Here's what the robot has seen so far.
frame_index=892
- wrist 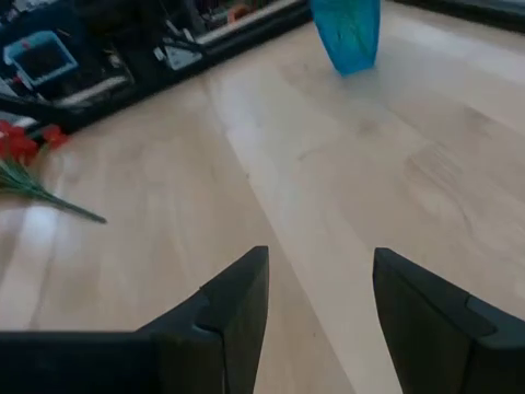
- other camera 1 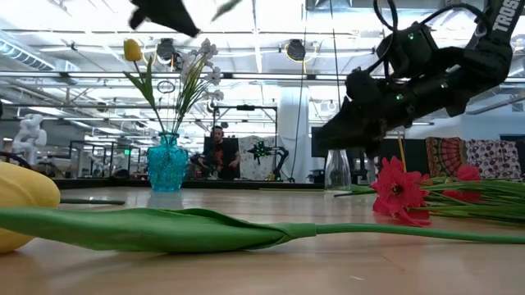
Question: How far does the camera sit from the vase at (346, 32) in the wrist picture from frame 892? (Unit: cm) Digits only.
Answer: 35.0

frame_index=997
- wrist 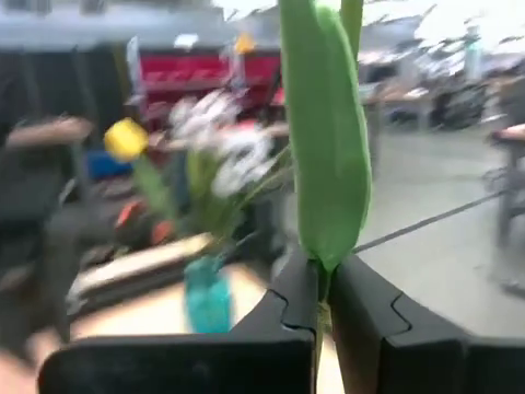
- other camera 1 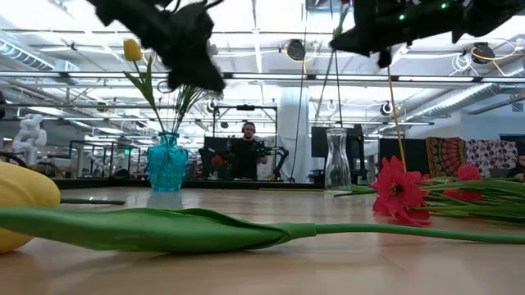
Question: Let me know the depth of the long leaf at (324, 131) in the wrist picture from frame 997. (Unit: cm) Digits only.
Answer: 7.8

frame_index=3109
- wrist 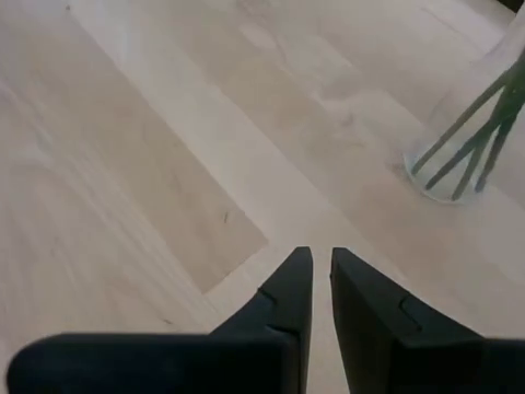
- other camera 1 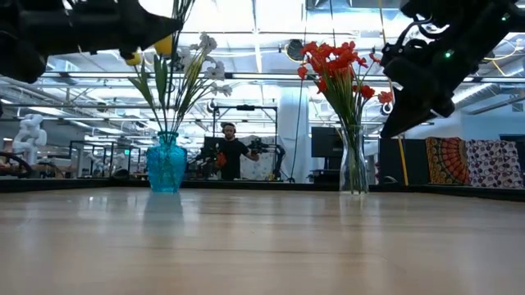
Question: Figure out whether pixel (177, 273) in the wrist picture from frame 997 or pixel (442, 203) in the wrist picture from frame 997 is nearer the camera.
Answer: pixel (177, 273) in the wrist picture from frame 997

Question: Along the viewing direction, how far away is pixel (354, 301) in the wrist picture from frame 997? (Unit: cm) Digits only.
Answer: 7.1

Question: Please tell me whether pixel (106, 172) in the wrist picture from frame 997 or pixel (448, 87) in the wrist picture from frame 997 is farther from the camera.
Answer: pixel (448, 87) in the wrist picture from frame 997

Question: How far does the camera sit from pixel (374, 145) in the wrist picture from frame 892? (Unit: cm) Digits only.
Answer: 28.4

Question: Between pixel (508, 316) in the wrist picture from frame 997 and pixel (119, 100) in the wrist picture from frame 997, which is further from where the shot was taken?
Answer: pixel (119, 100) in the wrist picture from frame 997

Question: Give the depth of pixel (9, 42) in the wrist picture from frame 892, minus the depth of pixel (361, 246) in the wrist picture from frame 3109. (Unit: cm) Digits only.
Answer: 204.2

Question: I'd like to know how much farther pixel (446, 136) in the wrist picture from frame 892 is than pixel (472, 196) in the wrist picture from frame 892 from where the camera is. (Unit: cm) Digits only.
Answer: 4.7

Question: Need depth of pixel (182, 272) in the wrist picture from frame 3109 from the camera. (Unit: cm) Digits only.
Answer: 20.6

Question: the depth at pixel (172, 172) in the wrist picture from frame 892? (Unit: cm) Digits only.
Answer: 36.5

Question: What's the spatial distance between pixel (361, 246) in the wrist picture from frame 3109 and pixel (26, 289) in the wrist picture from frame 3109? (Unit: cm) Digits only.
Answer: 19.1

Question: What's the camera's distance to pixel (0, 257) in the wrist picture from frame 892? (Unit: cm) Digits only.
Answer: 35.9

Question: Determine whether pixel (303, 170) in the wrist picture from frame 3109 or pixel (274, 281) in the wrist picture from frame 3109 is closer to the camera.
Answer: pixel (274, 281) in the wrist picture from frame 3109

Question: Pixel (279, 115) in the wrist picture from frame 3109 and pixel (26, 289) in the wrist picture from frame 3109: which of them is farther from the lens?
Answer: pixel (279, 115) in the wrist picture from frame 3109

